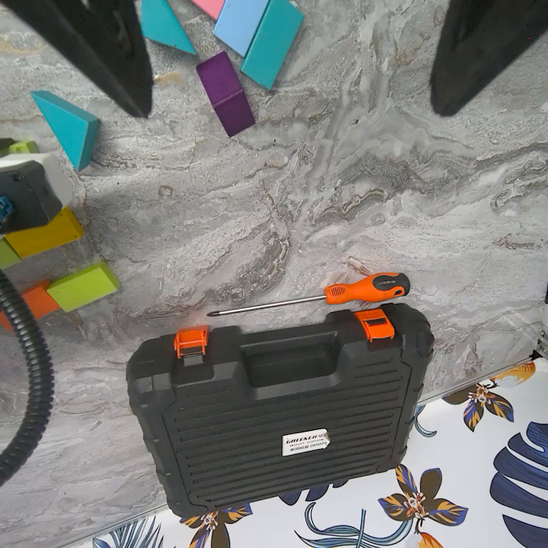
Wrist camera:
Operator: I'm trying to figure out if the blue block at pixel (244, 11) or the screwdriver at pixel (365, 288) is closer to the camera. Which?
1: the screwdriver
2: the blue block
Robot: 2
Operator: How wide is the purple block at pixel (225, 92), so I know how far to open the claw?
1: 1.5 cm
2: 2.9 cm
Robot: 2
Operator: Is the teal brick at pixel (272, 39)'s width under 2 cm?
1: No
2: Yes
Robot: 1
